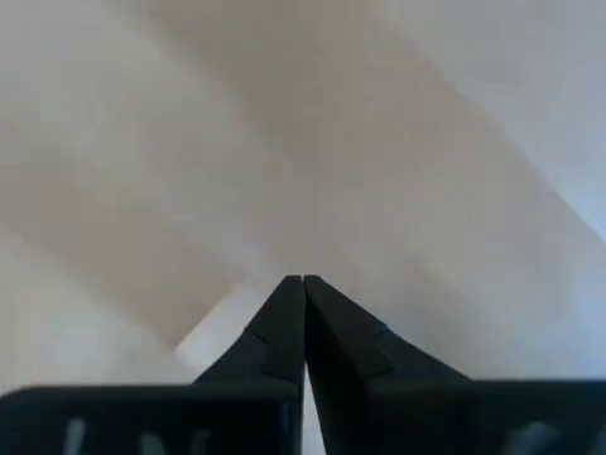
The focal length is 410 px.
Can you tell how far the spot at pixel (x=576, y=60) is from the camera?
13.7 cm.
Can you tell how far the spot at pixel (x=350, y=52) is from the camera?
13.1 cm.
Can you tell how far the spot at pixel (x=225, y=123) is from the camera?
13.7 cm.
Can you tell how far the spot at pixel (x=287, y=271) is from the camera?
16.1 cm.
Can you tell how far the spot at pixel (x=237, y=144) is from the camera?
14.0 cm.
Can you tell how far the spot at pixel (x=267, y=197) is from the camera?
14.9 cm.
